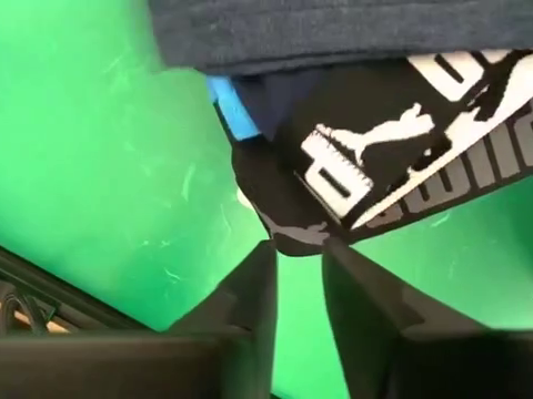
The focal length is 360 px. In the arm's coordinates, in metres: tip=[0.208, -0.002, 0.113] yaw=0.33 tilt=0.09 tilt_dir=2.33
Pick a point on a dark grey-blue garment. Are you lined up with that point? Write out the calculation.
Dark grey-blue garment: pixel (221, 37)
Spot straight below the gripper: (290, 224)
Gap right in the picture ≈ -0.023 m
Gap up in the picture ≈ 0.067 m
Picture right, in the arm's axes = (cos(yaw), sin(yaw)) = (cos(0.33), sin(0.33)) = (0.946, 0.324)
Picture up, in the arm's axes = (-sin(yaw), cos(yaw)) = (-0.324, 0.946)
Move = gap right * picture right + gap up * picture up = -0.023 * (0.946, 0.324) + 0.067 * (-0.324, 0.946) = (-0.043, 0.056) m
Goal = tip + move = (0.208, -0.002) + (-0.043, 0.056) = (0.165, 0.054) m
Length of the move = sqrt((-0.043)^2 + 0.056^2) = 0.071 m
Lined up (within 0.02 m)? 0.071 >= 0.02, so no
